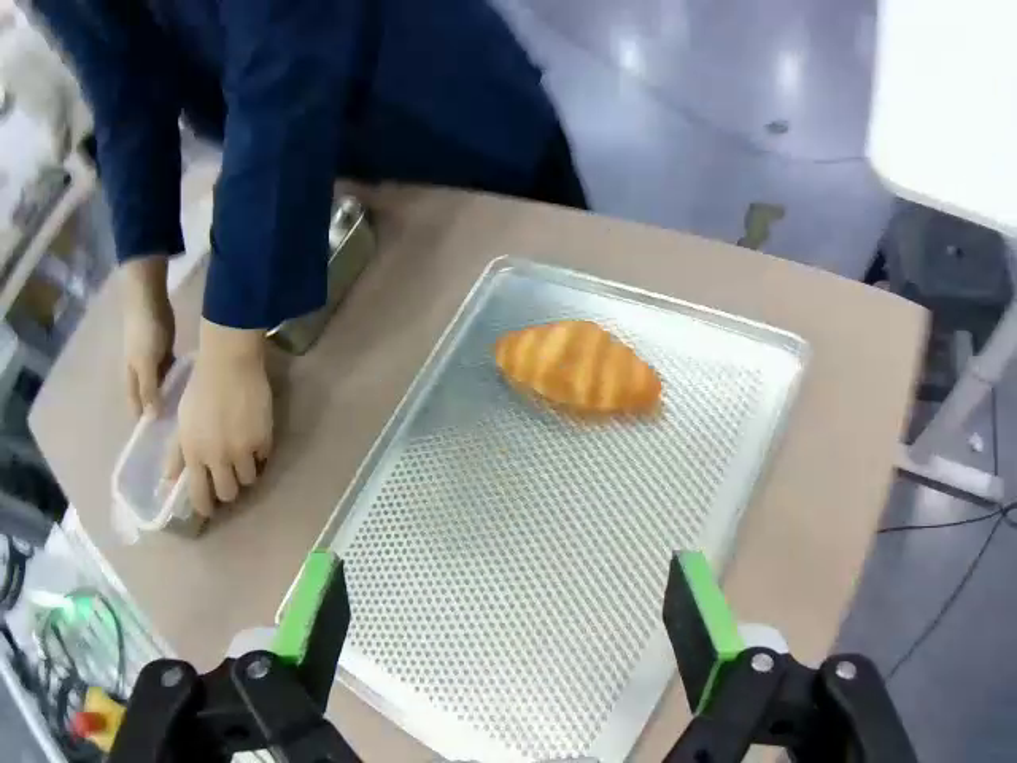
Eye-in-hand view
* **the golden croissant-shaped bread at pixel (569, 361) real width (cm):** 6.9
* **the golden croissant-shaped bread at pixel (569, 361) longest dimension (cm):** 12.5
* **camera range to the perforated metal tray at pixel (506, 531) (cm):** 43.8
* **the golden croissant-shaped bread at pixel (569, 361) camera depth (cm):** 43.4
